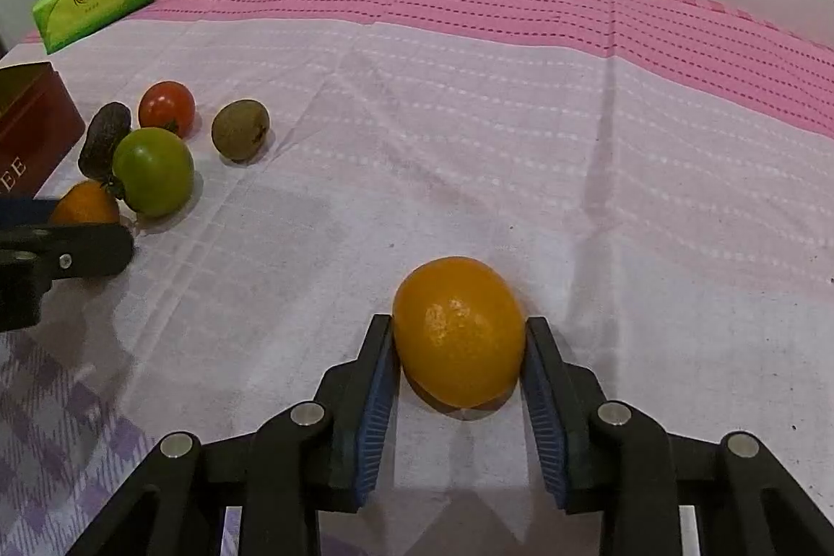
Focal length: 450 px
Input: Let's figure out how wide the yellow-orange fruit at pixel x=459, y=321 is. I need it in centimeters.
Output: 3 centimeters.
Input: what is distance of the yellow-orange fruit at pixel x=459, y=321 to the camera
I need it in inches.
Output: 4 inches.
